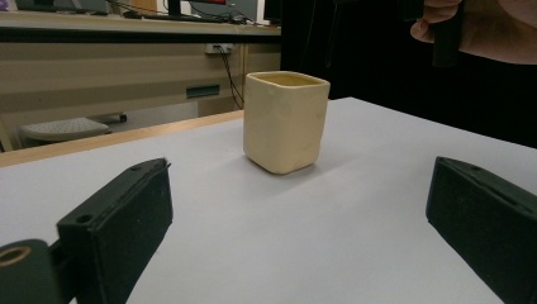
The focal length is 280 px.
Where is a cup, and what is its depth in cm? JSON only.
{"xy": [286, 120], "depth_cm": 29.7}
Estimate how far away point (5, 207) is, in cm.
24.8
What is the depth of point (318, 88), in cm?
30.6
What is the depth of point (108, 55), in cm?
121.1
